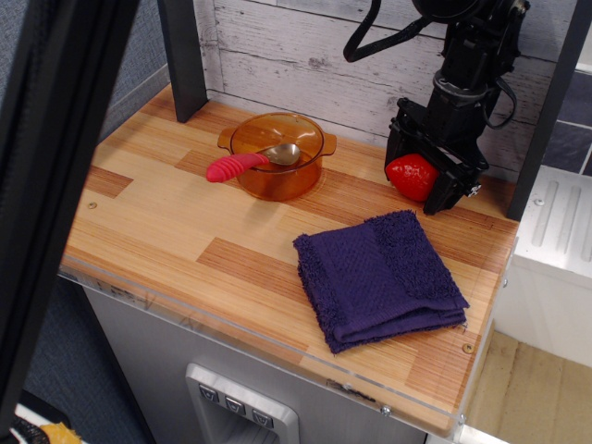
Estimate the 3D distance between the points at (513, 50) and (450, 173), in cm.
9.9
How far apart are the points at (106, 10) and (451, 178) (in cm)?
33.8
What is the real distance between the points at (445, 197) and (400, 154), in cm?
6.5
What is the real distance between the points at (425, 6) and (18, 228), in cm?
25.7
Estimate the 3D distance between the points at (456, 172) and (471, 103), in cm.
5.4
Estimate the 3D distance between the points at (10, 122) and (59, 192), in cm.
2.2
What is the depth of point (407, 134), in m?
0.479
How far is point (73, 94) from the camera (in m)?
0.149
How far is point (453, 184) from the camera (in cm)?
43.9
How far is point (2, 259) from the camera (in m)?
0.154
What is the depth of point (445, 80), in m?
0.417
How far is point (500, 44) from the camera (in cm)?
37.9
